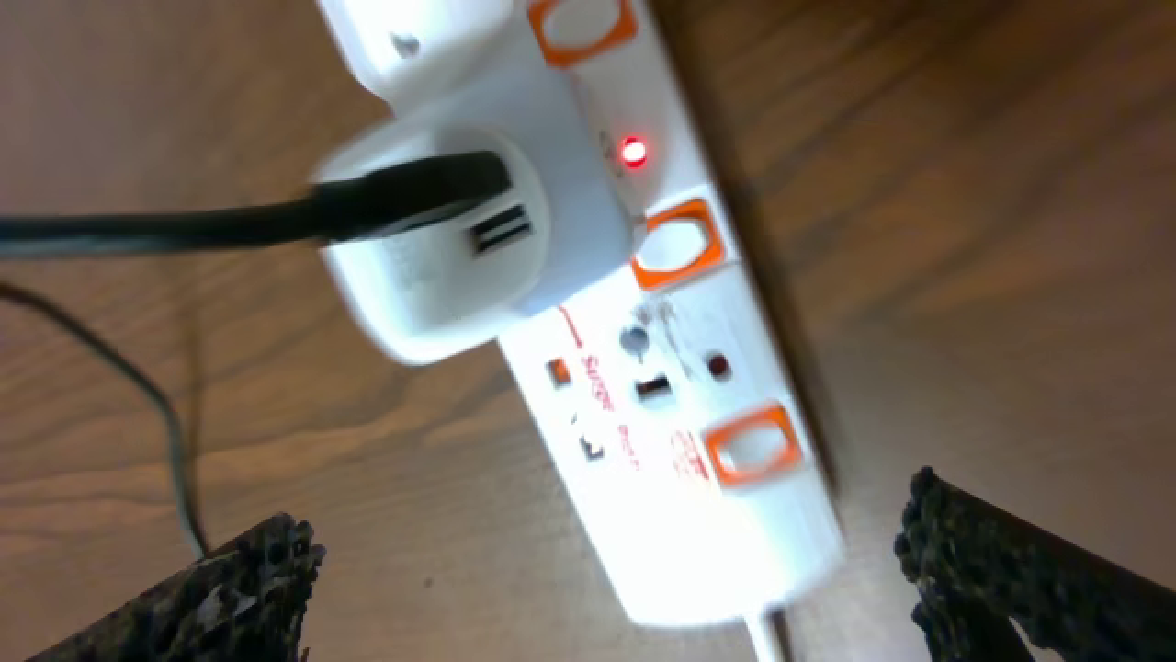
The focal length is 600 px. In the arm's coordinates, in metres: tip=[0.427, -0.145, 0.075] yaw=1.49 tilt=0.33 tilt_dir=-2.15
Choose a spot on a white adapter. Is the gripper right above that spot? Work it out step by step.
White adapter: pixel (454, 278)
Where the gripper would land: (653, 405)
Offset right in the picture ~ -0.035 m
Offset up in the picture ~ 0.036 m
Picture right, in the arm's axes = (cos(yaw), sin(yaw)) = (cos(1.49), sin(1.49)) = (0.081, 0.997)
Picture up, in the arm's axes = (-sin(yaw), cos(yaw)) = (-0.997, 0.081)
Move = offset right * picture right + offset up * picture up = -0.035 * (0.081, 0.997) + 0.036 * (-0.997, 0.081) = (-0.039, -0.032) m
Goal = tip + move = (0.427, -0.145) + (-0.039, -0.032) = (0.388, -0.177) m
Distance to move = sqrt((-0.039)**2 + (-0.032)**2) = 0.050 m
Lined up (within 0.02 m)? 0.050 >= 0.02, so no
